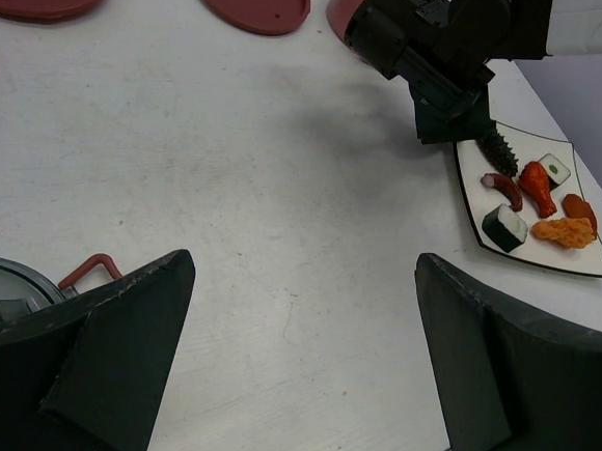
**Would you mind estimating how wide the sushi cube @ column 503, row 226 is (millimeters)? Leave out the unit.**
46

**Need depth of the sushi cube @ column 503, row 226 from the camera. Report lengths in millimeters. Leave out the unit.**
426

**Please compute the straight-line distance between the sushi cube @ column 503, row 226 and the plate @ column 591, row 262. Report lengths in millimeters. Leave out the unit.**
188

